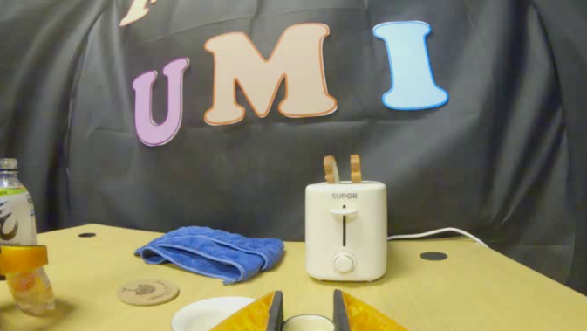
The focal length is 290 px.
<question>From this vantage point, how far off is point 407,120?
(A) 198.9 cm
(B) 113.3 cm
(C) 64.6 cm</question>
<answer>(C) 64.6 cm</answer>
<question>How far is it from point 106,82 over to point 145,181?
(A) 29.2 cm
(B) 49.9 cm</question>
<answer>(B) 49.9 cm</answer>
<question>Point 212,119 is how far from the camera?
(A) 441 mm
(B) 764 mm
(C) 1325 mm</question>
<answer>(B) 764 mm</answer>
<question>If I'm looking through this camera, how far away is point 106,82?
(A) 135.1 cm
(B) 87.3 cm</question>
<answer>(B) 87.3 cm</answer>
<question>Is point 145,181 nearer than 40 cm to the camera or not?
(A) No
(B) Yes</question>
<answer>(A) No</answer>
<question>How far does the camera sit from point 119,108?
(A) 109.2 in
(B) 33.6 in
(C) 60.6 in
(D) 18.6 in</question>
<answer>(B) 33.6 in</answer>
